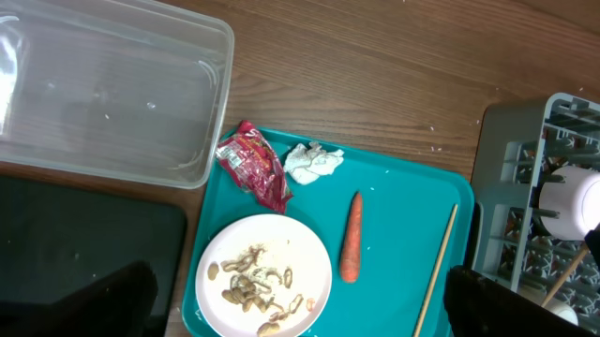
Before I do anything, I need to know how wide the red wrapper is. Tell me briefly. About 0.066 m, judging by the image.
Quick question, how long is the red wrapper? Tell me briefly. around 0.120 m
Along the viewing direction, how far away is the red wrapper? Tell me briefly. Looks like 0.408 m.
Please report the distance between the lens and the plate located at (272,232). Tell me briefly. I'd say 0.428 m.
